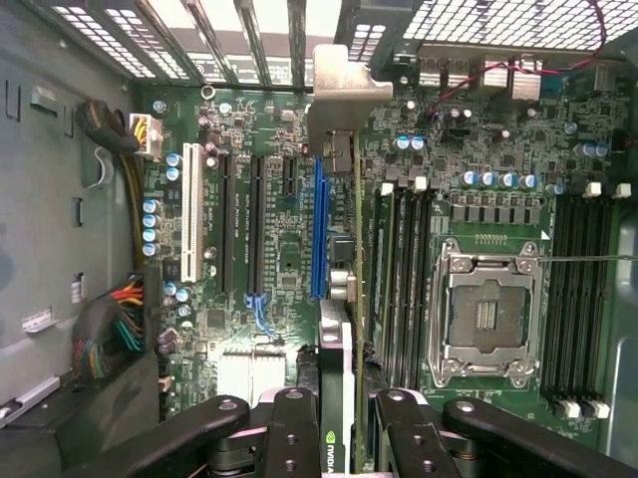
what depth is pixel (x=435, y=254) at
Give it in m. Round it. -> roughly 0.26 m
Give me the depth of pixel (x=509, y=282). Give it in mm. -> roughly 264 mm
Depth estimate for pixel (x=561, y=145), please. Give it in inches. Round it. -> roughly 10 in
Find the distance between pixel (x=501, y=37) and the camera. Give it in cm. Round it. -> roughly 21 cm
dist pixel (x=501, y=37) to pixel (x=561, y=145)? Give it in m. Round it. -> roughly 0.10 m
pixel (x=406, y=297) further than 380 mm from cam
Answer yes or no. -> no
